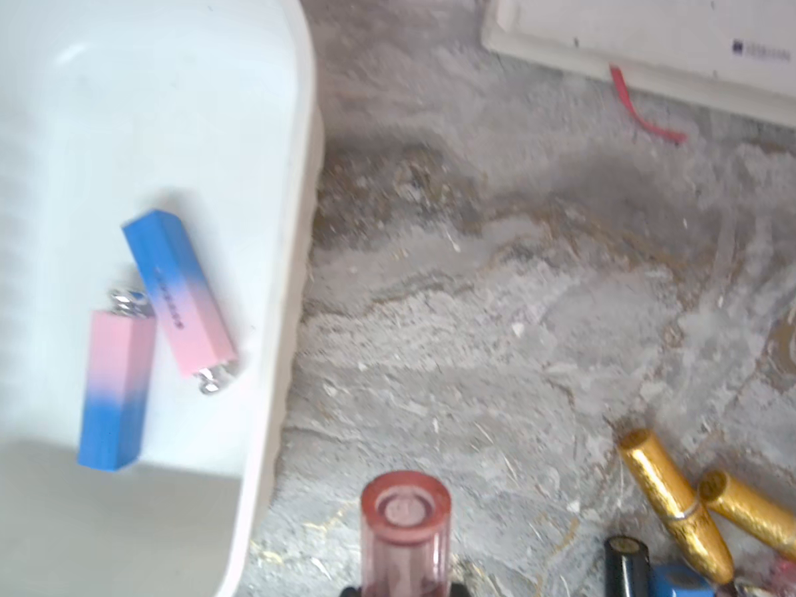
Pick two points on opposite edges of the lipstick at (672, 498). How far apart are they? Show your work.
Physical span ≈ 7.7 cm
Edges: (631, 432), (726, 583)
Span in the image = √((726 - 631)² + (583 - 432)²) = 178 px
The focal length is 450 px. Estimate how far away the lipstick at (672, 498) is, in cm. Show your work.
Depth = focal length × physical span / span in the image = 450 × 7.7 / 178 = 19.5 cm
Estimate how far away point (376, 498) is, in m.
0.095
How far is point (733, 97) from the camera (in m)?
0.194
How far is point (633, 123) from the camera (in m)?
0.203
